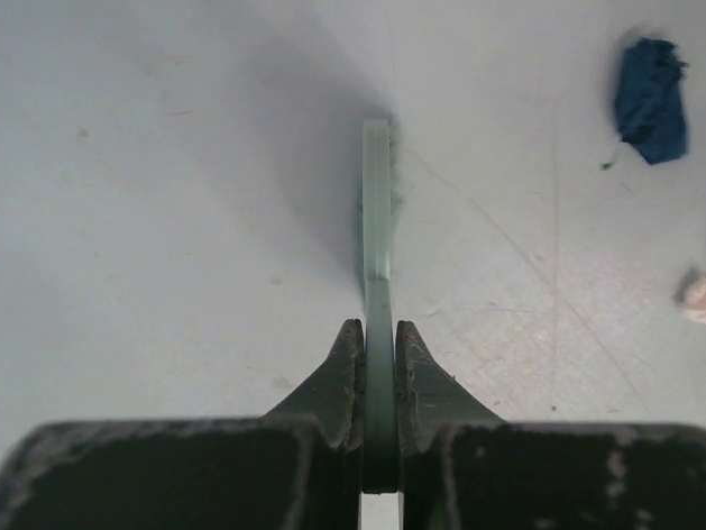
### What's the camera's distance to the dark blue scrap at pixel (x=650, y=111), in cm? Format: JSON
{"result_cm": 25}

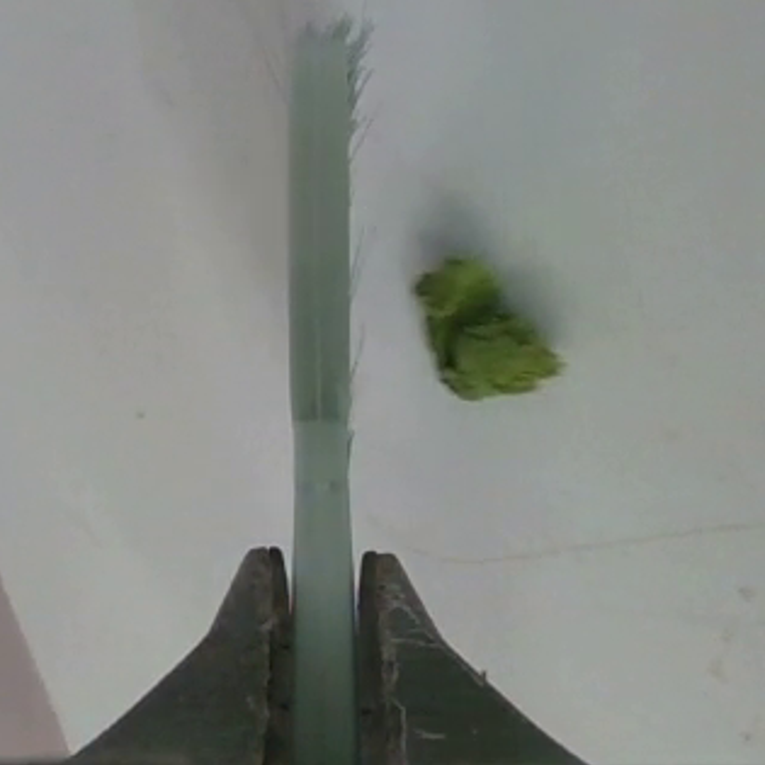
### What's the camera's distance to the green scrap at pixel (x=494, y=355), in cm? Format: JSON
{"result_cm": 27}

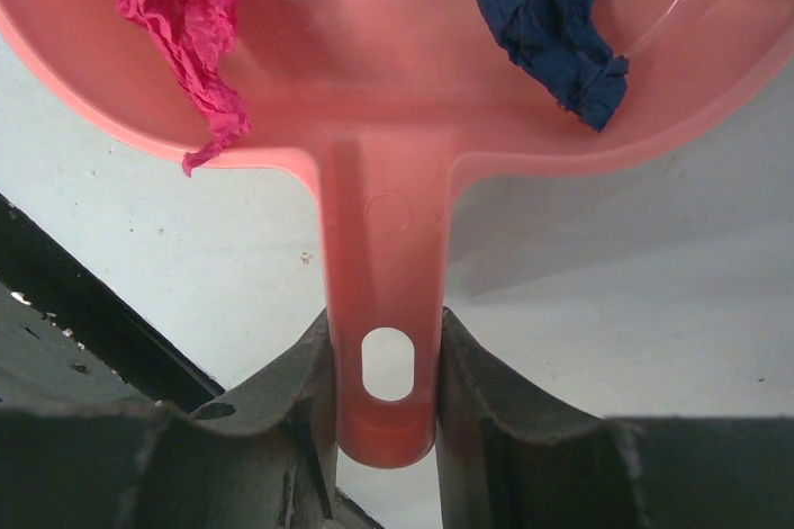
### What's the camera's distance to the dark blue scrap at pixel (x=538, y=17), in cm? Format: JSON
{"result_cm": 10}

